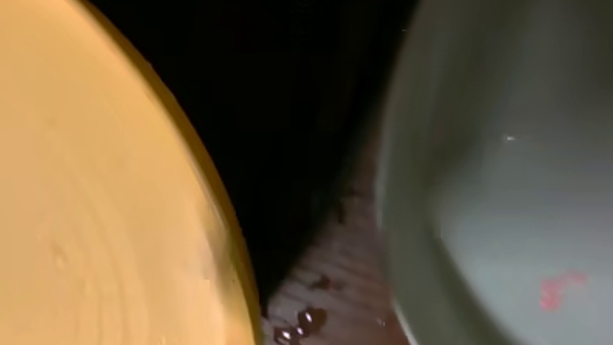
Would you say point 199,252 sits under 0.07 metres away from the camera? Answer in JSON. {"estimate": false}
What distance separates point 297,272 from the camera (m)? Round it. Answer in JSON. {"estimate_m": 0.13}
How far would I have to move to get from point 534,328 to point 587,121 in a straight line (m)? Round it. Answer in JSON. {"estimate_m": 0.05}
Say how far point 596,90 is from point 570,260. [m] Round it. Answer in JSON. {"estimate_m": 0.04}
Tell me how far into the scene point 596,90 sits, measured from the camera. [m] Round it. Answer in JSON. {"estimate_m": 0.10}
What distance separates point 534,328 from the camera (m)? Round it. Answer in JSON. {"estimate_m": 0.12}
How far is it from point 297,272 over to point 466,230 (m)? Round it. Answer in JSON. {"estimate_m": 0.04}
